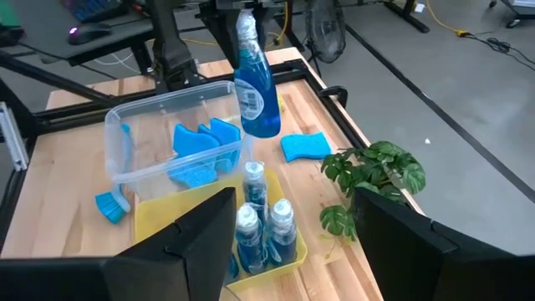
### Quick one: tapping the plant to move it farther from the bottle at column 253, row 78. left or right side, as seen in the image?
Left.

### Turn the photo upside down with a half-turn. Is the plant then to the right or left of the bottle at column 253, row 78?
Left.

### Measuring in pixels up from the bottom edge of the photo, is the bottle at column 253, row 78 at a greater height than the plant?
Yes.

